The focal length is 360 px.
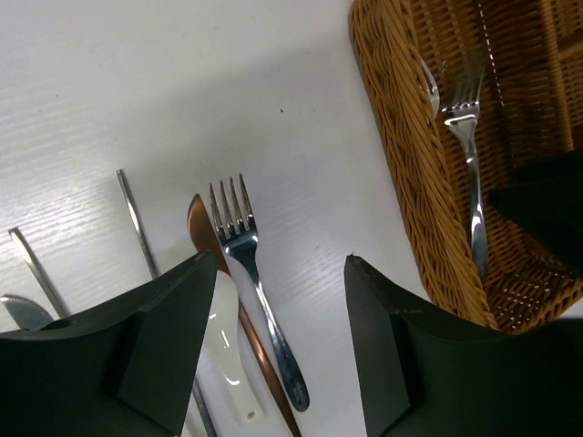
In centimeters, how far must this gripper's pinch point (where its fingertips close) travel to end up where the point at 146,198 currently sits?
10.8

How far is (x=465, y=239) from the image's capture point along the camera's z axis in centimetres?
23.5

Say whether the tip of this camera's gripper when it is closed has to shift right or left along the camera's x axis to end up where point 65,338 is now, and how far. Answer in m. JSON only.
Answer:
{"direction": "left", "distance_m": 0.032}

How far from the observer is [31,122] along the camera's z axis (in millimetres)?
188

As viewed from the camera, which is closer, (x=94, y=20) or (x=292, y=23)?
(x=94, y=20)

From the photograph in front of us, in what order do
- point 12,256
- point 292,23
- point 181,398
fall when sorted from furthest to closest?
1. point 292,23
2. point 12,256
3. point 181,398

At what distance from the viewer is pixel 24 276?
196 millimetres

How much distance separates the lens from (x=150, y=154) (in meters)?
0.21

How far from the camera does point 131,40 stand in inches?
7.90

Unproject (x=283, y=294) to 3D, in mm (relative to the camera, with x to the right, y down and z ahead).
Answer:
(-6, 52, 256)

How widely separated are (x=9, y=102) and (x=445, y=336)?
22.7 centimetres

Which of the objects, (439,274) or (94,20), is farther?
(439,274)

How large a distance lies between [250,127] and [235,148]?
18mm

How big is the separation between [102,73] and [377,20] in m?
0.16

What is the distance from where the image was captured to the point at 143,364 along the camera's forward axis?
81 mm

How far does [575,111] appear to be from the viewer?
0.34 m

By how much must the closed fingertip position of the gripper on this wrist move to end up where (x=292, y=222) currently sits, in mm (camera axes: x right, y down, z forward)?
(7, -16, 102)

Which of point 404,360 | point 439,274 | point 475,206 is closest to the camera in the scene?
point 404,360

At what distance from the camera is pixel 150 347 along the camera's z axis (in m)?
0.09

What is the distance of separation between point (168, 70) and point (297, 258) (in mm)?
146

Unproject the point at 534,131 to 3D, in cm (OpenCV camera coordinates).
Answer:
(19.1, -7.1, 27.9)

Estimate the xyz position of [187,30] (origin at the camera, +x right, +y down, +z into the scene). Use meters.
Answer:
(-0.062, -0.114, 0.211)

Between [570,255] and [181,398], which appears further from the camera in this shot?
[570,255]

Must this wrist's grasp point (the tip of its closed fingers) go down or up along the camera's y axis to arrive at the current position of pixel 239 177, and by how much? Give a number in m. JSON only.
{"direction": "up", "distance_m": 0.046}

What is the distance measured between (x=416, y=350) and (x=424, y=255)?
0.23 metres

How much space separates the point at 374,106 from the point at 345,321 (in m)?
0.16

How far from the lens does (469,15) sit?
0.912ft
